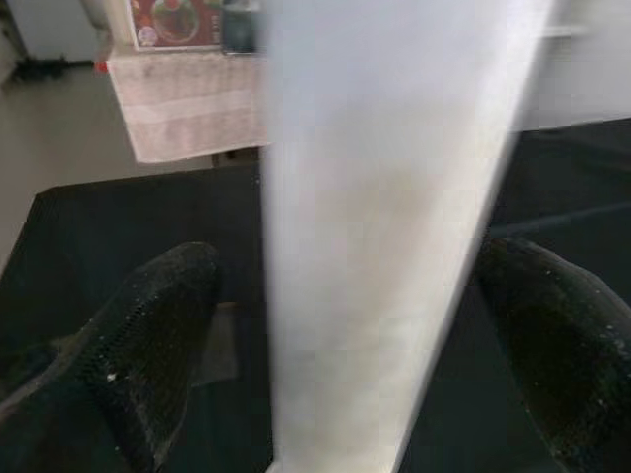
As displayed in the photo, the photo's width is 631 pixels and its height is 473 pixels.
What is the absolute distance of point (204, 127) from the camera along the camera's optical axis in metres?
0.820

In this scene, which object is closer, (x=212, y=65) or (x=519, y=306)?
(x=519, y=306)

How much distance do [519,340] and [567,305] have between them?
13 mm

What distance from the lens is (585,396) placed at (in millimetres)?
64

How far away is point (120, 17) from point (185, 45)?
11.1 centimetres

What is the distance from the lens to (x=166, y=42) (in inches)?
28.19

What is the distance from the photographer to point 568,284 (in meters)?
0.072

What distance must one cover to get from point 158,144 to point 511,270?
2.651ft

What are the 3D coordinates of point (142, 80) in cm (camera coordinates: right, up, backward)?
(-30.8, 27.8, -71.4)

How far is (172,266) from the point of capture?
82 mm

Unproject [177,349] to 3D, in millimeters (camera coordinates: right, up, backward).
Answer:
(-25, -21, -74)

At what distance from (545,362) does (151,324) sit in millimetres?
69

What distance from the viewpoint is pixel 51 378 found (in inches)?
2.33

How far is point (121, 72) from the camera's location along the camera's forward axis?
69.1 centimetres

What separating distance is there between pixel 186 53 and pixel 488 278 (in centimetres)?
78.4

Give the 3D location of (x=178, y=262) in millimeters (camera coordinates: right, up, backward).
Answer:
(-28, -5, -84)

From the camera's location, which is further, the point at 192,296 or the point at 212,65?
the point at 212,65

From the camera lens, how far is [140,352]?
64mm

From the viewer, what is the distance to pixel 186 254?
0.292 feet

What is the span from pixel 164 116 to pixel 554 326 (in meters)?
0.807
